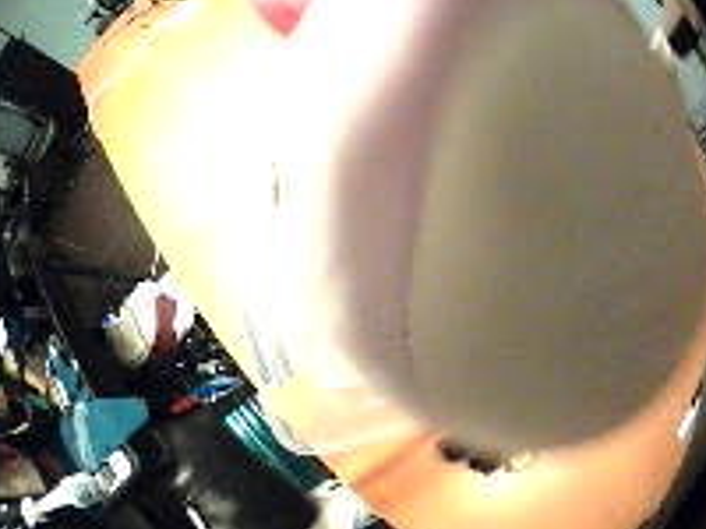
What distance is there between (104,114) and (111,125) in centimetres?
12.9

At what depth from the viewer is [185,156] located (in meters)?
0.54

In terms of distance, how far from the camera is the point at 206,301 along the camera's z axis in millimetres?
489

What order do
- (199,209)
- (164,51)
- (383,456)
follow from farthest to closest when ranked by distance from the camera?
(164,51), (199,209), (383,456)

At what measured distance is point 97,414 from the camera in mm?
353

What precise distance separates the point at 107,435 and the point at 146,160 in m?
0.73

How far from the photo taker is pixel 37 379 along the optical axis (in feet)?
1.23

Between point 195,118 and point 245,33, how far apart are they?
0.33 metres

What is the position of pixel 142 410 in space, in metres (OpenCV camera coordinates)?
(-0.420, 0.339, 0.411)

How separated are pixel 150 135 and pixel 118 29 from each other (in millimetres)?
1211

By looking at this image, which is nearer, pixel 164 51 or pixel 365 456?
pixel 365 456

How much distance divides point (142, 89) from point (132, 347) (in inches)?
43.11

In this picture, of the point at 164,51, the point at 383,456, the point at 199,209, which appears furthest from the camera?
the point at 164,51

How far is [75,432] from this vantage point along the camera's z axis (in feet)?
1.11

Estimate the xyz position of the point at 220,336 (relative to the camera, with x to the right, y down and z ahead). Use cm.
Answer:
(-25.5, 15.2, 47.7)

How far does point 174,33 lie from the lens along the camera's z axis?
63.3cm

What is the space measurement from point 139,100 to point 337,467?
46.72 inches

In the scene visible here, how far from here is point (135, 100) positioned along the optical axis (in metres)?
0.60

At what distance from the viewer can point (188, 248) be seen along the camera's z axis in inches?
19.98

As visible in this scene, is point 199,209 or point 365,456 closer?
point 365,456

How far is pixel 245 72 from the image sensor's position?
55.2cm

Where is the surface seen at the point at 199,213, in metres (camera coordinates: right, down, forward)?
(-0.337, -0.114, 0.515)
